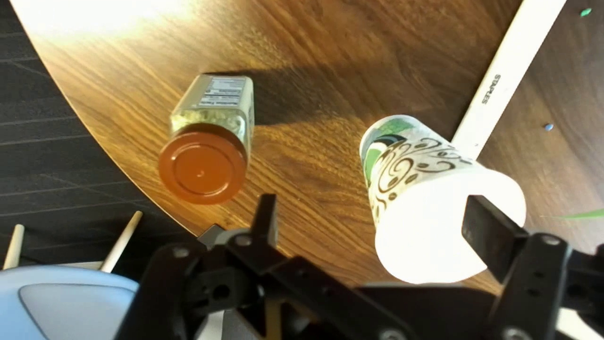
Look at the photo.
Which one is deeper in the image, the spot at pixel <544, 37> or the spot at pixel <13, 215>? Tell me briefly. The spot at pixel <13, 215> is further.
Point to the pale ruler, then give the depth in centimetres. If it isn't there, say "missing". <515, 56>, 26.7 centimeters
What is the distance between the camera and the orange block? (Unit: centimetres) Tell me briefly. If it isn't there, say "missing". missing
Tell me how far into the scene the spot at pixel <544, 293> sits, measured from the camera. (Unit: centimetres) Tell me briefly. It's 8.4 centimeters away.
